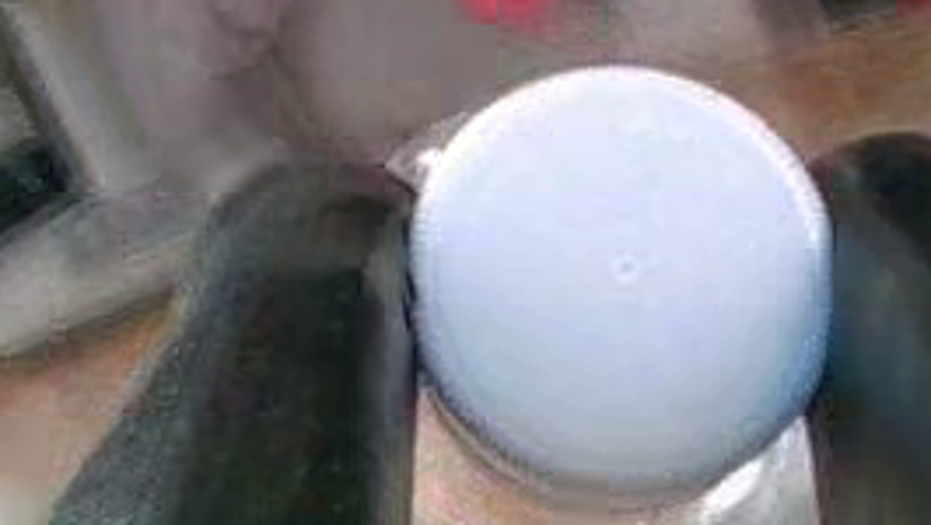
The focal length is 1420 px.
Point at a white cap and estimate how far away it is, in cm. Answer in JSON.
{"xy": [624, 285], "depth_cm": 8.8}
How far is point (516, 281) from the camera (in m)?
0.088
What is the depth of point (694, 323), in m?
0.087
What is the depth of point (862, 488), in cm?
8.3
